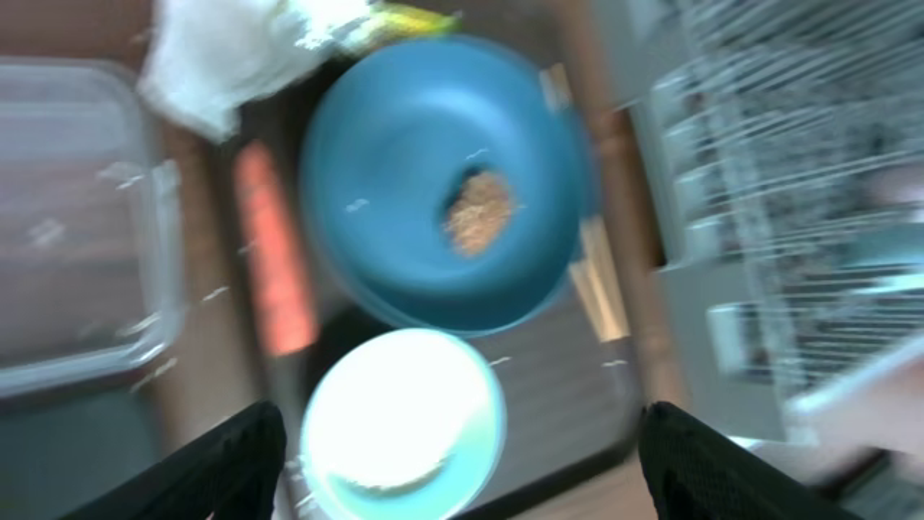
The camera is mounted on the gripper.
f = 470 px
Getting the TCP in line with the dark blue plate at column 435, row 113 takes 2 centimeters left and 2 centimeters up.
